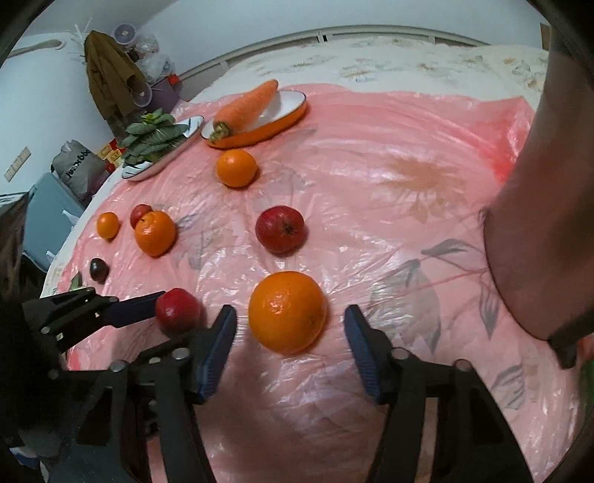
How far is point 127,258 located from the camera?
0.671ft

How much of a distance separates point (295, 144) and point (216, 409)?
252 millimetres

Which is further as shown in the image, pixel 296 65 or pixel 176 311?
pixel 296 65

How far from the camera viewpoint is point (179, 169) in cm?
27.8

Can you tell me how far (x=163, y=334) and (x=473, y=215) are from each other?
0.254m

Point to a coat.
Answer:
[110, 80]

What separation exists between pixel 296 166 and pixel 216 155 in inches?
5.02

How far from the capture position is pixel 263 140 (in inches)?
10.44

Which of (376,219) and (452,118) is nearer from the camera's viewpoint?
(376,219)

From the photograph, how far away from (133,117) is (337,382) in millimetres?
2006

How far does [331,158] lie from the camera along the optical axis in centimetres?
20.3

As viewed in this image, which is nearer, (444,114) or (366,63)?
(444,114)

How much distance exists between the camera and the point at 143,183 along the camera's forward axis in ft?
0.986

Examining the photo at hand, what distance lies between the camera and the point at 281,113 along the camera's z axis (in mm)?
284

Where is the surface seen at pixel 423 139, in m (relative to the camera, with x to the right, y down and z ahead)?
(0.136, -0.112, 0.186)

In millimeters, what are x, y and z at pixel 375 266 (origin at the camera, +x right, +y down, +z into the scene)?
(51, 11, 133)

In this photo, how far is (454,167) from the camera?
0.525 ft

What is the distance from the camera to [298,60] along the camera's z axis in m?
0.581
